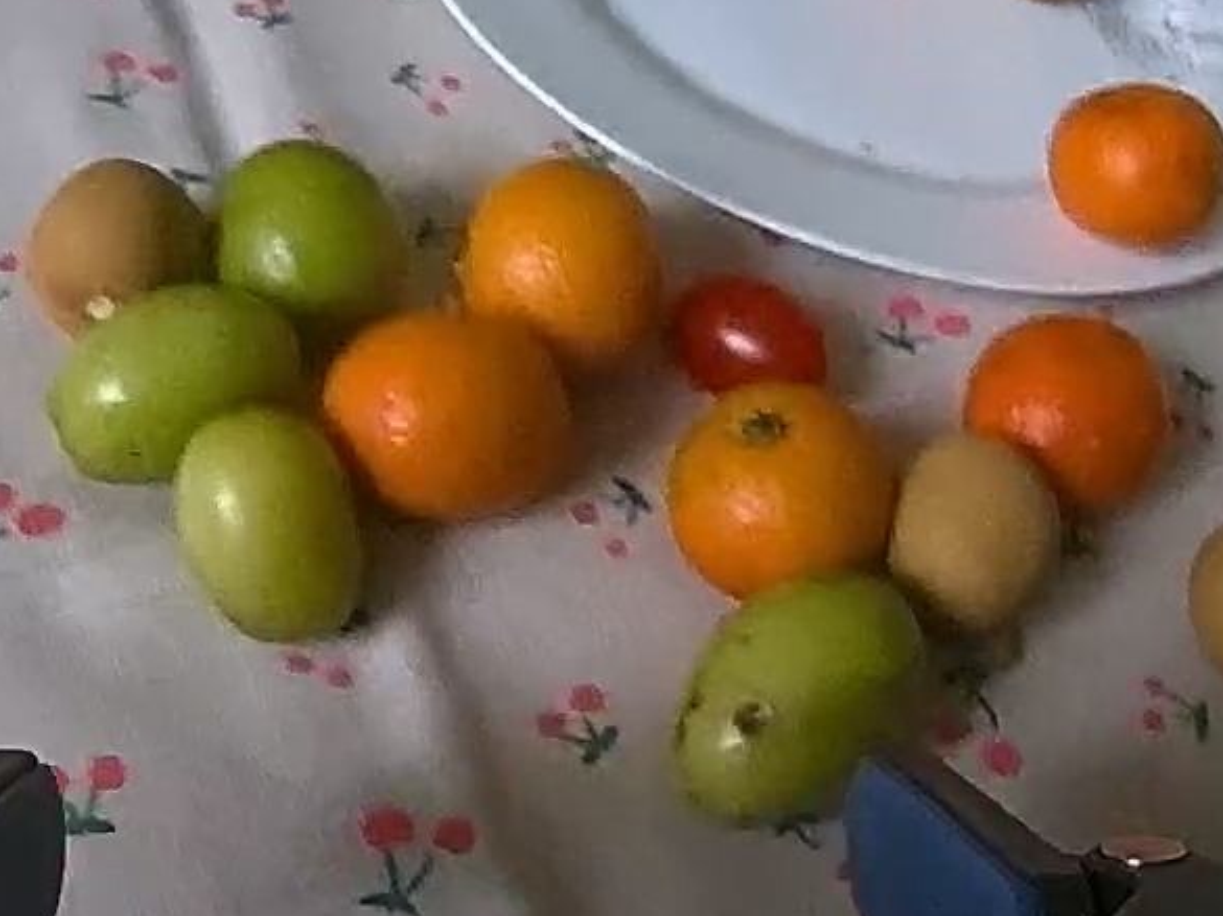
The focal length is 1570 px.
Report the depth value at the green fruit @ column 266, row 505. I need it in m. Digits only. 0.197
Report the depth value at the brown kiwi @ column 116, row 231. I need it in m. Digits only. 0.222
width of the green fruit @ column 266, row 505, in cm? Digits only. 2.3
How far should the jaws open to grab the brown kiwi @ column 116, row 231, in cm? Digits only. 2.7
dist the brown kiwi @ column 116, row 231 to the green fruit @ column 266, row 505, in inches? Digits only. 2.0
